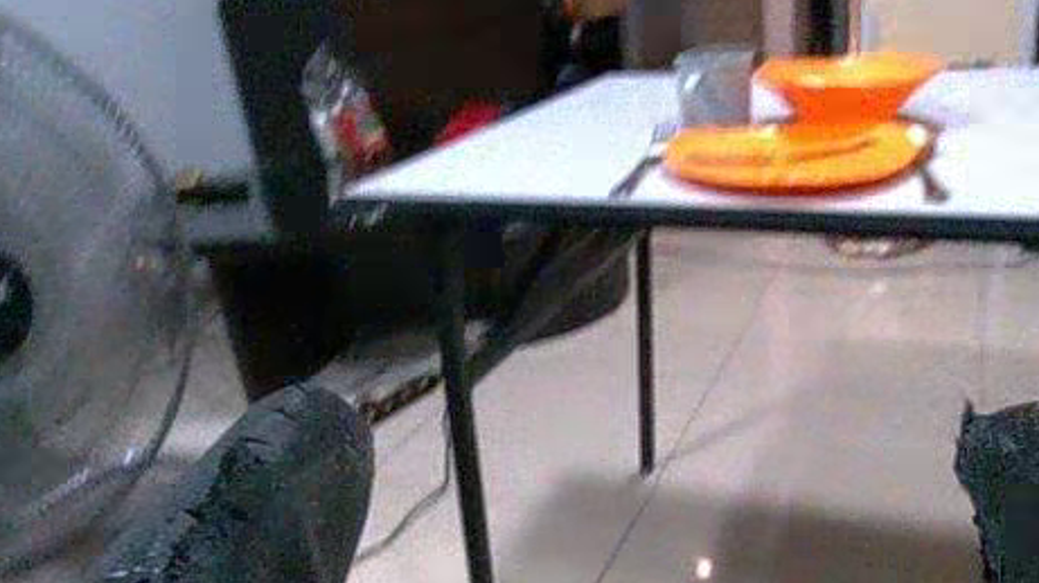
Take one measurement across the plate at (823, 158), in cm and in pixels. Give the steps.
True size ~ 20.6 cm
Edges: (665, 161), (918, 157)
Apparent size = sqrt((918 - 665)**2 + (161 - 157)**2) = 253 px
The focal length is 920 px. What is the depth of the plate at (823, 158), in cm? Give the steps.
Depth = focal length * true size / apparent size = 920 * 20.6 / 253 = 74.9 cm
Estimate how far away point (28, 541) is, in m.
0.752
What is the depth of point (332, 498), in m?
0.089
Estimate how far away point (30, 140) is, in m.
0.672
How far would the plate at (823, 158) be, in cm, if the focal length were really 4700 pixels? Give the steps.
Depth = focal length * true size / apparent size = 4700 * 20.6 / 253 = 382.7 cm
